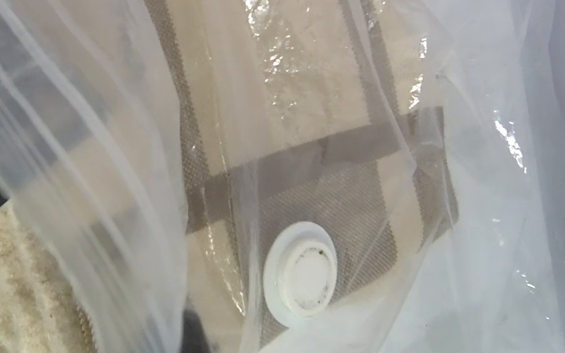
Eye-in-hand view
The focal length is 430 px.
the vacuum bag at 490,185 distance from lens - 48 centimeters
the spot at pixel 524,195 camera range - 50 centimeters
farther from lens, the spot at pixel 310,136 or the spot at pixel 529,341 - the spot at pixel 529,341
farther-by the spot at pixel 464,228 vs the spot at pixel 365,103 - 14 centimeters
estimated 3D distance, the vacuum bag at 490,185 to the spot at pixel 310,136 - 26 centimeters
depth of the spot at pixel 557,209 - 53 centimeters
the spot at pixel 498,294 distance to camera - 47 centimeters
